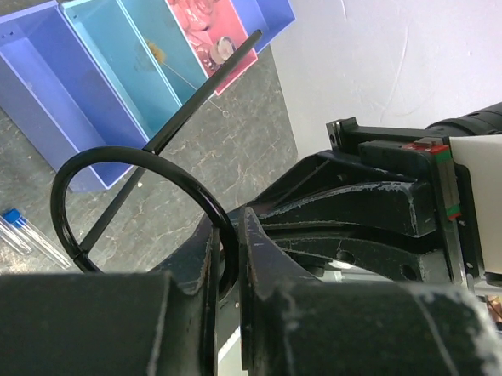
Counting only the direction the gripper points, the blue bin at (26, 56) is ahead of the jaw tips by 0.233 m.
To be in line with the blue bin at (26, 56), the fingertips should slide 0.215 m left.
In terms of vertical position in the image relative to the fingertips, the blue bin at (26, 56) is further up.
